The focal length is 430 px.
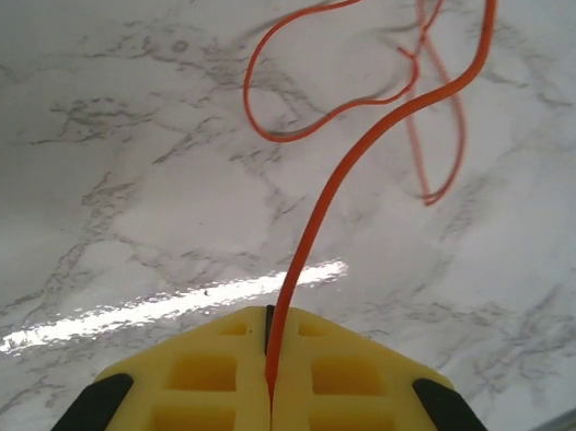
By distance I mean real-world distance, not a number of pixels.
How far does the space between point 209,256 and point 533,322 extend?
0.212m

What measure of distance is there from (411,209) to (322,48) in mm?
86

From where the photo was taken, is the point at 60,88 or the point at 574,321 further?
the point at 574,321

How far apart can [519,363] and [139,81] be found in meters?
0.267

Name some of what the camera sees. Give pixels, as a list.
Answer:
- orange cable (317, 211)

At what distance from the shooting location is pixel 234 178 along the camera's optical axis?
0.163 metres

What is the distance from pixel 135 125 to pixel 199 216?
0.132ft

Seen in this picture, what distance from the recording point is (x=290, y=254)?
18.1cm

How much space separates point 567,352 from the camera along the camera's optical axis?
29.0cm

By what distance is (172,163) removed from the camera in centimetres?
15.1

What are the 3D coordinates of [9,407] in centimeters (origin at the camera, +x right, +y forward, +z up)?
(-9.6, 14.4, -6.6)

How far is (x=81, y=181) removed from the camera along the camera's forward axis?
0.457 ft

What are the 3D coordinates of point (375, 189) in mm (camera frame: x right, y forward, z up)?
(39, 193, 12)

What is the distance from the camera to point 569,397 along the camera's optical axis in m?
0.302

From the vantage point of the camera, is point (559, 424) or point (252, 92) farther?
point (559, 424)

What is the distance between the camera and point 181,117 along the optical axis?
0.489 feet

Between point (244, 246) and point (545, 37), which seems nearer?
point (244, 246)

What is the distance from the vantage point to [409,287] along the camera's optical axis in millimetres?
215
